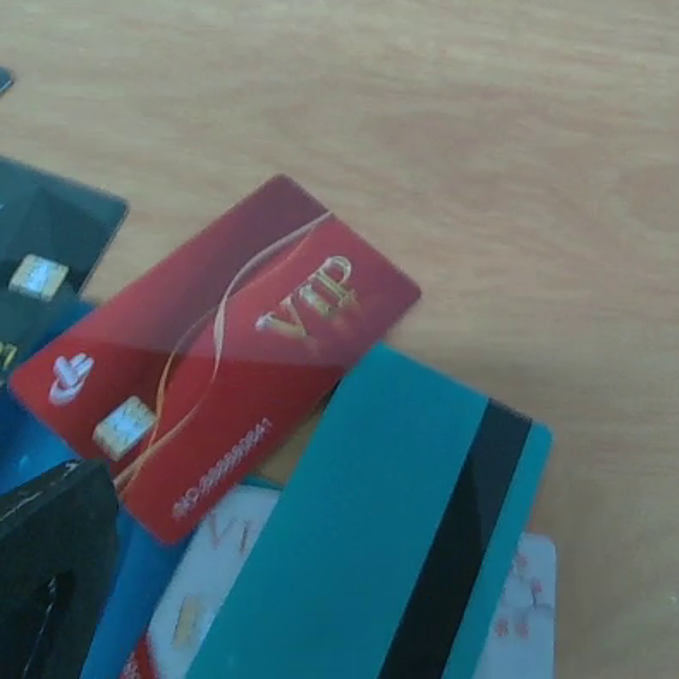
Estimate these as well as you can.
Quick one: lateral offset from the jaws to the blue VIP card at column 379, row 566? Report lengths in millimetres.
10 millimetres left, approximately.
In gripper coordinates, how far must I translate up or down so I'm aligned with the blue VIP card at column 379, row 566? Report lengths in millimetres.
The gripper should go 53 millimetres down.
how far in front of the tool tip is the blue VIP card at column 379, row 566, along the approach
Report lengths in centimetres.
3.3 centimetres or so.
